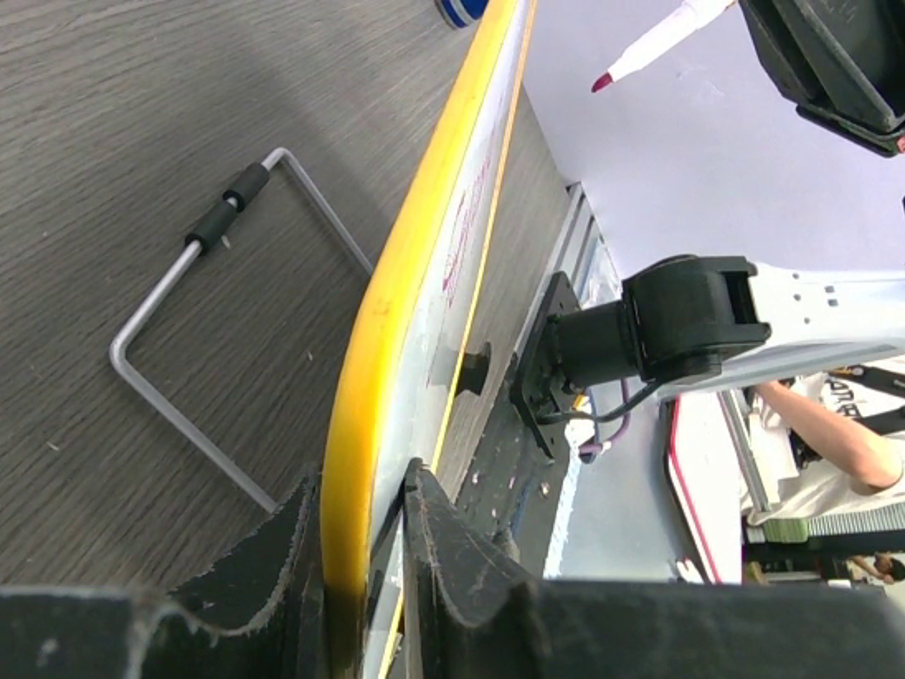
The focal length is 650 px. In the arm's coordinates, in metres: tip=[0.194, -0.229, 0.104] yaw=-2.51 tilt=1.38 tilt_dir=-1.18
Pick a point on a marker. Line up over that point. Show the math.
Marker: at (663, 42)
Spot straight below the gripper: (130, 529)
Offset right in the picture: about 0.059 m
Offset up in the picture: about 0.142 m
Picture right, in the arm's axes = (cos(yaw), sin(yaw)) = (cos(-2.51), sin(-2.51)) = (-0.807, -0.590)
Picture up, in the arm's axes = (-sin(yaw), cos(yaw)) = (0.590, -0.807)
Move = offset right * picture right + offset up * picture up = 0.059 * (-0.807, -0.590) + 0.142 * (0.590, -0.807) = (0.036, -0.149) m
Goal = tip + move = (0.194, -0.229) + (0.036, -0.149) = (0.230, -0.378) m
Distance to move = sqrt(0.036^2 + (-0.149)^2) = 0.153 m
Lined up before the move (within 0.02 m)? 0.153 >= 0.02, so no
